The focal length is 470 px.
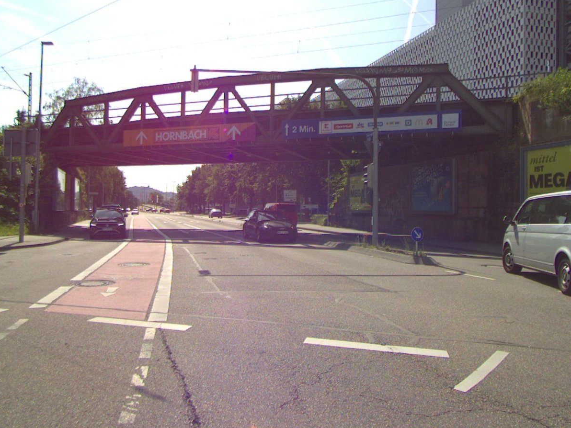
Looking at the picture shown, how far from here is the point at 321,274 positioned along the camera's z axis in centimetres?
1101

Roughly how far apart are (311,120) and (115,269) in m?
16.8

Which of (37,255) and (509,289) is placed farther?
(37,255)

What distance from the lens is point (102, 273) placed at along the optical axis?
34.3 ft

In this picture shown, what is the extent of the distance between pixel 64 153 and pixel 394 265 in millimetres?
29219

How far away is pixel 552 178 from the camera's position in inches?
781

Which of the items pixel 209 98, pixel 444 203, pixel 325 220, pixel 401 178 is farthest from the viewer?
pixel 325 220

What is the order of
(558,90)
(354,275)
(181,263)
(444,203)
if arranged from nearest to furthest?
(354,275), (181,263), (558,90), (444,203)

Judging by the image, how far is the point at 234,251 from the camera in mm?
15587

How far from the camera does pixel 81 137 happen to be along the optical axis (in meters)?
31.7

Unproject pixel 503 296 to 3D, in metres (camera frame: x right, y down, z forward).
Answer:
(3.80, 1.39, 8.84)

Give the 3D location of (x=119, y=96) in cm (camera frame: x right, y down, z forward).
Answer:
(-1088, -744, 2984)

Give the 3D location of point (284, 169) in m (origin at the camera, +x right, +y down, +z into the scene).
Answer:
(-0.22, -5.27, 58.47)

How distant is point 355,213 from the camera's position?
118ft

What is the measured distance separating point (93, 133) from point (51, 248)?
1628 centimetres

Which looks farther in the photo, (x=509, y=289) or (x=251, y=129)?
(x=251, y=129)

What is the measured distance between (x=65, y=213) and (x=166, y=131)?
14631 mm

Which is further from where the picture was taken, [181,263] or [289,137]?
[289,137]

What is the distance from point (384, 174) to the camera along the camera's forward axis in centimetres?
3207

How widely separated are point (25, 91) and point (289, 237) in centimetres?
3659

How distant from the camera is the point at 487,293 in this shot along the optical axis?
9035mm

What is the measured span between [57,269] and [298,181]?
53.5 meters

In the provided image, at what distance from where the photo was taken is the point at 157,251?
15491 mm
